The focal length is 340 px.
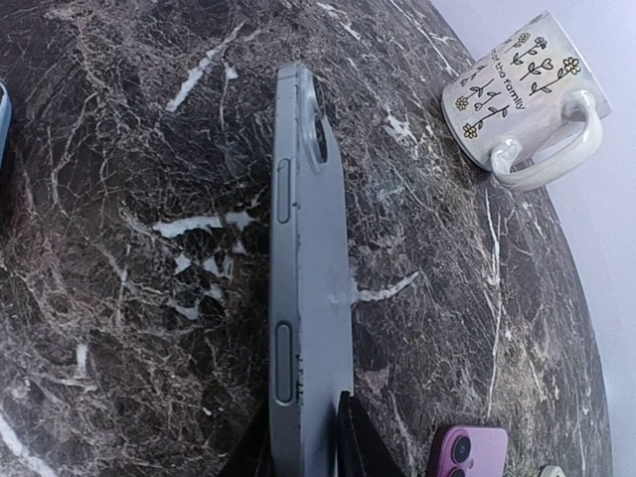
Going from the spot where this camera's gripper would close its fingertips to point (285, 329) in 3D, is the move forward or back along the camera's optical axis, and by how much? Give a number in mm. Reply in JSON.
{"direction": "back", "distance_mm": 26}

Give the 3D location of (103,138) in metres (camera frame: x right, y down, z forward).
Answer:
(-0.080, -0.039, 0.113)

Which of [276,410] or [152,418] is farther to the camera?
[152,418]

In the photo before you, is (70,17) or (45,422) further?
(70,17)

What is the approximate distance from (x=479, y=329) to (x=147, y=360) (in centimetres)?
18.2

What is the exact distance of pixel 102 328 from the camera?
0.311 feet

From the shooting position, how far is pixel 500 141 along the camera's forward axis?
0.211 m

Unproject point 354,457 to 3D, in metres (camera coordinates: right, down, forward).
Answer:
(0.010, 0.047, 0.063)

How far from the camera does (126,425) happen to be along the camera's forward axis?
8.8 cm

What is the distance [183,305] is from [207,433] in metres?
0.046

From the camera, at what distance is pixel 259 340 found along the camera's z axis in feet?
0.398

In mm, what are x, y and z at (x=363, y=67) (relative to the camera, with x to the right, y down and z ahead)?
(38, -118, 212)

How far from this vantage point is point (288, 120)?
0.276 feet

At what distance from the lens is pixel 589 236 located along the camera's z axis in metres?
0.331

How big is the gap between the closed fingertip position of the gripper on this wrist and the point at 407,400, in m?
0.074

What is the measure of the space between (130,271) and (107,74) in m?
0.090

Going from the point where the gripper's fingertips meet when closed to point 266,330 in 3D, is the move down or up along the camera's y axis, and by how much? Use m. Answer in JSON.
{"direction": "up", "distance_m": 0.018}

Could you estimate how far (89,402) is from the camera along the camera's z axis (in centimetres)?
8.5

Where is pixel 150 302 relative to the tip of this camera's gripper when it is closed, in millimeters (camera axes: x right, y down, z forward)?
(-54, -31, 12)

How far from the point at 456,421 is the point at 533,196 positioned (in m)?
0.258

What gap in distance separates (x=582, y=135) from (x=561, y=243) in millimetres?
223

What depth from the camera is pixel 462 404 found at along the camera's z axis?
162 millimetres

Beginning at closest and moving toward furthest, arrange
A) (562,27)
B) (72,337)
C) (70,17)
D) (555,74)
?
(72,337) → (70,17) → (555,74) → (562,27)

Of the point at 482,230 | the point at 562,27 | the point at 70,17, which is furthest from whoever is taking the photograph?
the point at 562,27

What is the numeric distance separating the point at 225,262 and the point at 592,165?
42.9cm

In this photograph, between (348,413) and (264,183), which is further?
(264,183)

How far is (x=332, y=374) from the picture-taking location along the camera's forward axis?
8.6cm
